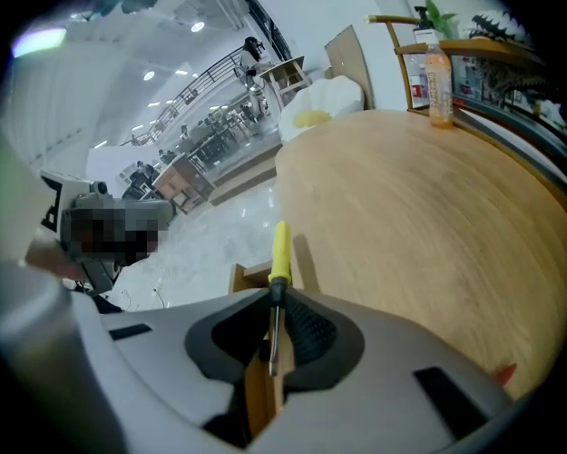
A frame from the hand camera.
1. Is the screwdriver near column 278, row 251 set back farther from the camera than the spot at column 376, row 191? Reply YES or NO.
NO.
2. The spot at column 234, row 219 vs the spot at column 312, row 188: how much deeper into the scene is the first?
102.7 centimeters.
3. Tell me how far into the scene the spot at column 303, row 230 sits, measured from the camera.
19.4 centimeters.
4. Estimate the real-world distance between the spot at column 300, row 236 and the screwdriver near column 278, row 251.
6.6 centimeters.
